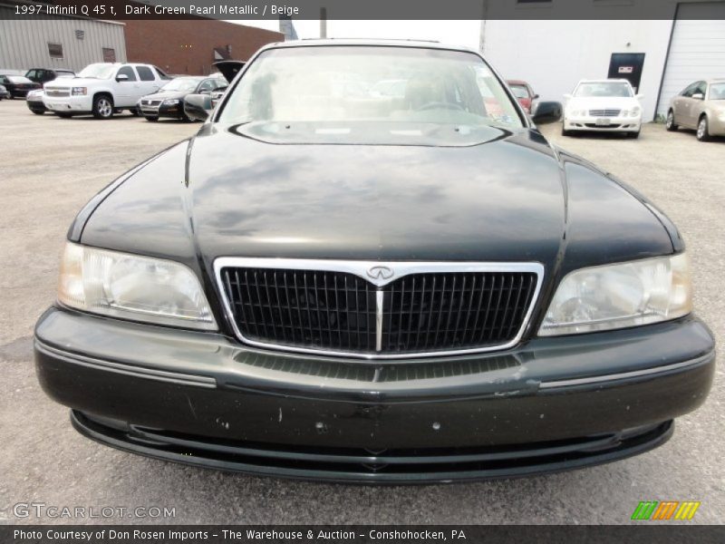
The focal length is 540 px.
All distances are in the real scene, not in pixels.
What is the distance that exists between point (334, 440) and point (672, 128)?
1805 centimetres

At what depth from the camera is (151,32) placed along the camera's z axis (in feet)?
133

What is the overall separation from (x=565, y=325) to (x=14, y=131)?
1498 cm

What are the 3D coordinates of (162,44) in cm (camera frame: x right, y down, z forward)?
(-1555, -1766, 4188)

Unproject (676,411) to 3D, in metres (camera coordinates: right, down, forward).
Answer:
(0.88, 0.39, 1.50)

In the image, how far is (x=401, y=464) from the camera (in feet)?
4.78

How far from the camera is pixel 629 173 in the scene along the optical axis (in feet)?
27.6

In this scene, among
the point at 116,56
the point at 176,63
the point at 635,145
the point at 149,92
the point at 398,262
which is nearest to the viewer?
the point at 398,262

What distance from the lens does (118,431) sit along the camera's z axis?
5.22 feet

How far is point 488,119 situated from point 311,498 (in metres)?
1.93

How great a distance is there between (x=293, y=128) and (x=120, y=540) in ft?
5.57

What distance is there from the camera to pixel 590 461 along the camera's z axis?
4.97 feet

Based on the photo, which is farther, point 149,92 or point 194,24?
point 194,24

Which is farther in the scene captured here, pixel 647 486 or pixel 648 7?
pixel 648 7

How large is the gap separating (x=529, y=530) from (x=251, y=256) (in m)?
1.22

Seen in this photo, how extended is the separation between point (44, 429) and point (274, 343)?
52.0 inches

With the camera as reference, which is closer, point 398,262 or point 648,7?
point 398,262

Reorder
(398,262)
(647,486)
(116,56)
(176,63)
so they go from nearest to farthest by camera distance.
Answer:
(398,262), (647,486), (116,56), (176,63)

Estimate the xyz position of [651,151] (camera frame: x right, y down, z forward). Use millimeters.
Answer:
(6017, -2503, 11219)

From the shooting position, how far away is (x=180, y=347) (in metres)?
1.45

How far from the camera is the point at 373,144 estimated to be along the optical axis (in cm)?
209

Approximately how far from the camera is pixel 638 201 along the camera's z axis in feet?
5.82

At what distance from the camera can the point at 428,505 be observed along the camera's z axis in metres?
1.80
